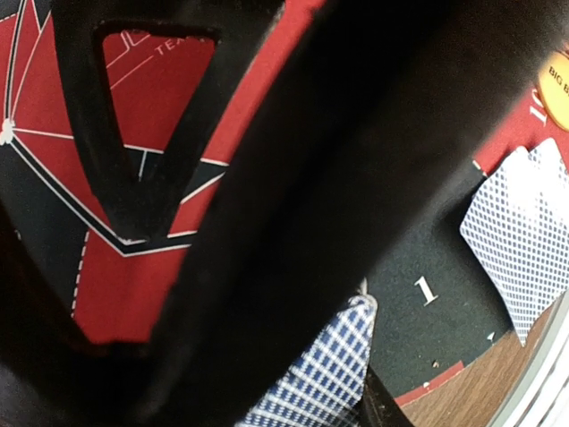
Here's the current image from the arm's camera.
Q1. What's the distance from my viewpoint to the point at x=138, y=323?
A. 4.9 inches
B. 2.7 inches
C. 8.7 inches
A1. A.

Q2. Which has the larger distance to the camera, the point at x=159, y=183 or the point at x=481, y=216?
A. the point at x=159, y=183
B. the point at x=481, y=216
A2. B.

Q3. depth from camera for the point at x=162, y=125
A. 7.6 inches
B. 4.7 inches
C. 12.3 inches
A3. B.

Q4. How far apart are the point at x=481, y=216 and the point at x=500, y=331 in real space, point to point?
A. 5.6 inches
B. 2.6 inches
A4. B.

